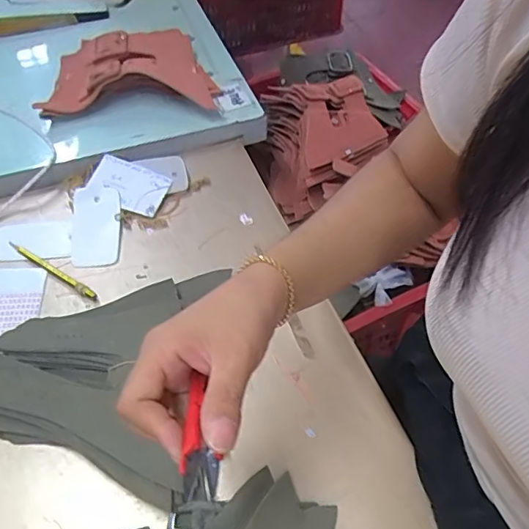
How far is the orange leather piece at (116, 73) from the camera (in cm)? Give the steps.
Edges: (36, 103), (217, 96)
Real size parallel to the image plane ≈ 24.2 cm
Size in pixels = √((217 − 36)² + (103 − 96)²) = 181 px
Focal length ≈ 510 px
Depth = focal length × real size / size in pixels = 510 × 24.2 / 181 = 68.2 cm
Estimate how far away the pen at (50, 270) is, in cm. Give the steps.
Edges: (11, 242), (98, 300)
Real size parallel to the image plane ≈ 11.2 cm
Size in pixels = √((98 − 11)² + (300 − 242)²) = 105 px
Depth = focal length × real size / size in pixels = 510 × 11.2 / 105 = 54.4 cm
